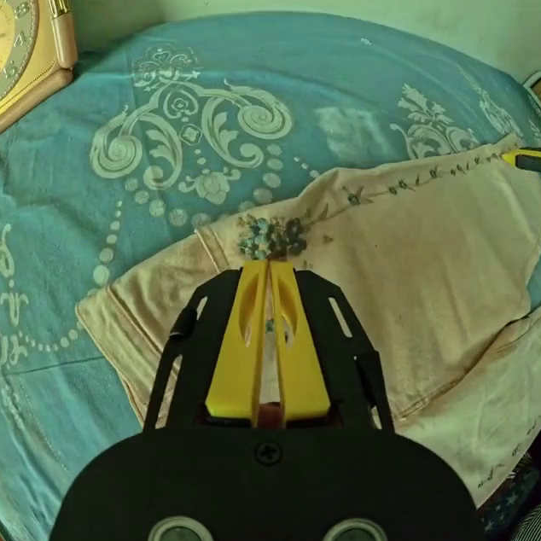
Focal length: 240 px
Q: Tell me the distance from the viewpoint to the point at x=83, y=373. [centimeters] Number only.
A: 18.4
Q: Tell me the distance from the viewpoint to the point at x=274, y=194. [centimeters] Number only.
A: 24.6
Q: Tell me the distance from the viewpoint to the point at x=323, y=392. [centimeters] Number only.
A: 6.5
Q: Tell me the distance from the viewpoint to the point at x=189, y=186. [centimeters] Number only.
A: 23.6
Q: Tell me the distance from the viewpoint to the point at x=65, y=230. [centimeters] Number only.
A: 20.9
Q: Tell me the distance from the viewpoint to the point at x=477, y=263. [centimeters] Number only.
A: 25.6
